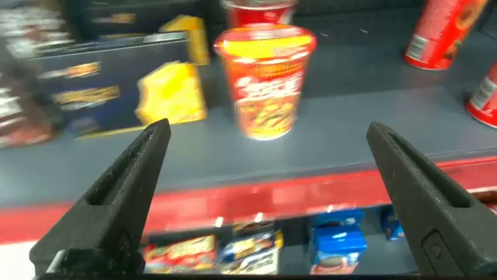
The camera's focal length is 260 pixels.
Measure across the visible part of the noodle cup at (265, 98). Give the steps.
Physical span ≈ 12.5 cm
Endpoints: (265, 26), (265, 139)
Apparent span = 139 - 26 = 113 px
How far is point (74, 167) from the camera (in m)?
0.287
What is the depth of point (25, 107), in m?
0.280
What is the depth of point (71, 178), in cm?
27.4
